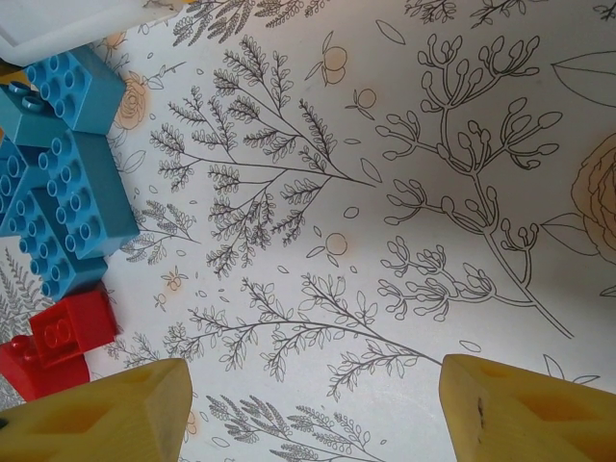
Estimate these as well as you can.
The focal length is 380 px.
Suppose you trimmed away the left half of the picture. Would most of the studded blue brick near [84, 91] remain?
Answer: no
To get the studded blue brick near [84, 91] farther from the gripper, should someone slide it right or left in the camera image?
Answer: left
